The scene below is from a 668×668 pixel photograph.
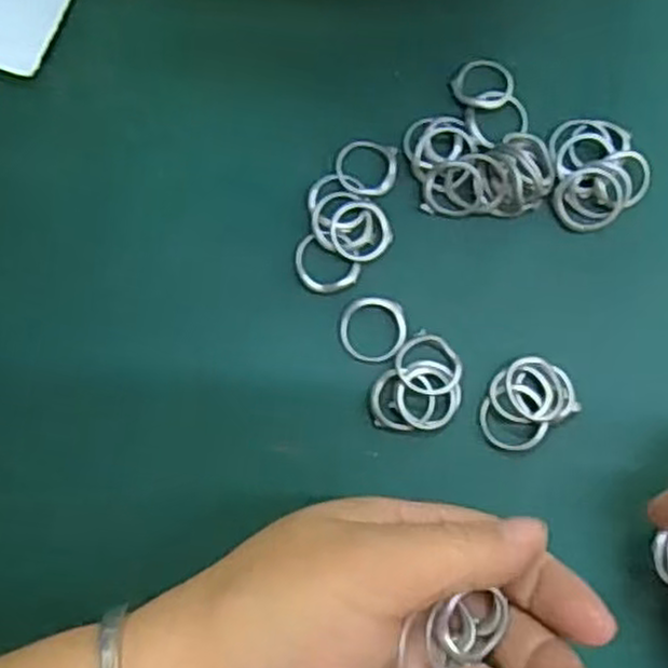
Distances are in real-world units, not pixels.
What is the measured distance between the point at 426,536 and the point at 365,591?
0.024 meters

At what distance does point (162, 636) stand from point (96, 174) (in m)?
0.157

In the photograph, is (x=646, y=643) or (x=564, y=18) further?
(x=564, y=18)

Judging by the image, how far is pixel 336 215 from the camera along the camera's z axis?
0.270 m

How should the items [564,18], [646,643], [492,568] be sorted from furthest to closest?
[564,18] → [646,643] → [492,568]

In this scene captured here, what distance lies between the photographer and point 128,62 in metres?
0.278

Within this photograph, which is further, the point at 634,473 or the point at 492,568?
the point at 634,473

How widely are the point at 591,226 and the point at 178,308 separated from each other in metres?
0.144

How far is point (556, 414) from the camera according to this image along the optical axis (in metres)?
0.262

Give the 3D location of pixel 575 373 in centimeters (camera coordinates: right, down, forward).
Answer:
(8.1, 1.3, 26.8)

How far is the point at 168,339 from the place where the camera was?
0.889 feet

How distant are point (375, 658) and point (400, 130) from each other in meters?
0.172

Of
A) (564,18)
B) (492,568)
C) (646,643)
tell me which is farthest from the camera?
(564,18)

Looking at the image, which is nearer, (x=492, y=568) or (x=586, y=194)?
(x=492, y=568)

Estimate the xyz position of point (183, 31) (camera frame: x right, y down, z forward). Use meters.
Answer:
(-0.053, -0.107, 0.282)

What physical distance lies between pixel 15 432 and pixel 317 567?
12.8 centimetres

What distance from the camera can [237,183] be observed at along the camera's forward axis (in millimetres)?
275

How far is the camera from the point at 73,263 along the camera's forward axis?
0.271m

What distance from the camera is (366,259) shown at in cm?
27.0

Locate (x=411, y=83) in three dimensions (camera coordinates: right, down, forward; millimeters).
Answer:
(27, -88, 280)

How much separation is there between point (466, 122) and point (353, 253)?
2.43 inches

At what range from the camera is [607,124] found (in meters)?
0.278

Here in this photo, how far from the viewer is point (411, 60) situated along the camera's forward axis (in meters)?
0.282
